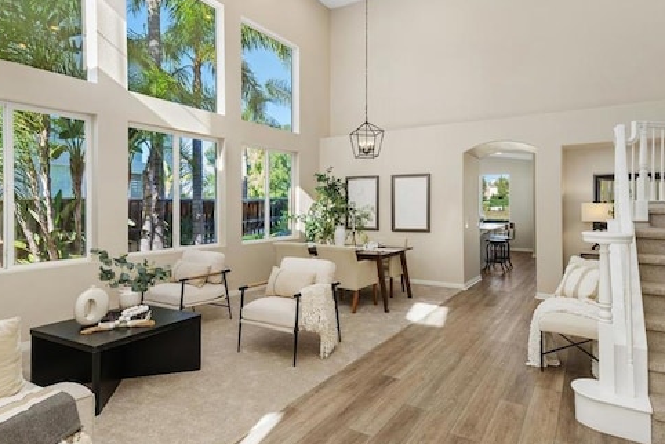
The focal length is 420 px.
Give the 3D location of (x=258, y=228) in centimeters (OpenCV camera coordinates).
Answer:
(-130, 9, 737)

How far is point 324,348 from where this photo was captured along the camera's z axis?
3.91 meters

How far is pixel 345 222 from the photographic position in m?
6.67

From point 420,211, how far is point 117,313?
5183 mm

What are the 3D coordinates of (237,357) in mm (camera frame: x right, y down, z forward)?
(-871, 1242, 3930)

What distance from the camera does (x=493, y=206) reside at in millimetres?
12742

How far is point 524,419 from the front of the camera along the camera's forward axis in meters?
2.83

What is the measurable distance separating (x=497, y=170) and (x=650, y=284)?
991cm

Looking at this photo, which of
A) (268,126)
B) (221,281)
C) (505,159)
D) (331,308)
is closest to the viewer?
(331,308)

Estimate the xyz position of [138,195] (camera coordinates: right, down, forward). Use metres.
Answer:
(-2.58, -0.37, 5.53)

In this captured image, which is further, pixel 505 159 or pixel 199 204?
pixel 505 159

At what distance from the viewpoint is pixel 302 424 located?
2798mm

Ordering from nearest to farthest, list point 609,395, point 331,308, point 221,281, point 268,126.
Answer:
point 609,395 < point 331,308 < point 221,281 < point 268,126

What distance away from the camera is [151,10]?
5.55 meters

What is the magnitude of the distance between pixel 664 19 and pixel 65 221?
8.30m

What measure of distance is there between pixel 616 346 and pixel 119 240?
200 inches

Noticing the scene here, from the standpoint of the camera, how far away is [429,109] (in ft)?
25.1

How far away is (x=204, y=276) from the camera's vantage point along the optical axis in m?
4.97

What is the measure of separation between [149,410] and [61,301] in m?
2.35

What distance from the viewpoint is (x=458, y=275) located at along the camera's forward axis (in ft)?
23.1

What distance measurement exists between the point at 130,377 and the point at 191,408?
865mm

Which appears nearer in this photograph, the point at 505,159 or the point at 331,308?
the point at 331,308

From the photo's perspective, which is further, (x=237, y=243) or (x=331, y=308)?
(x=237, y=243)
